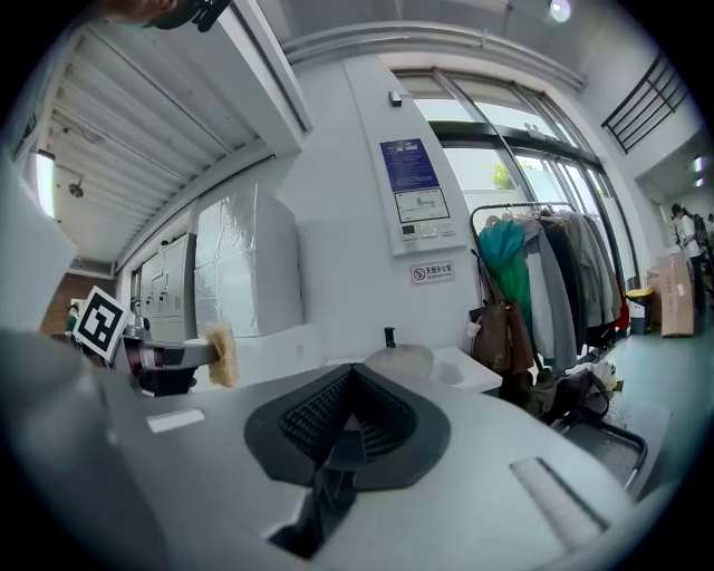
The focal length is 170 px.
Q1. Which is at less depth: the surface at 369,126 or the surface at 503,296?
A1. the surface at 503,296

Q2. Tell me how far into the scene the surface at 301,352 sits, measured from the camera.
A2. approx. 71 cm

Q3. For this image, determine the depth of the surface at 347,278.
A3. approx. 97 cm

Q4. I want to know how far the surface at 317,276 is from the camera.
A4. approx. 99 cm

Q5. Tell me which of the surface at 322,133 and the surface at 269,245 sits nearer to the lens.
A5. the surface at 269,245

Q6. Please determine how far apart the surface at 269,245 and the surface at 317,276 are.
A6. approx. 35 cm

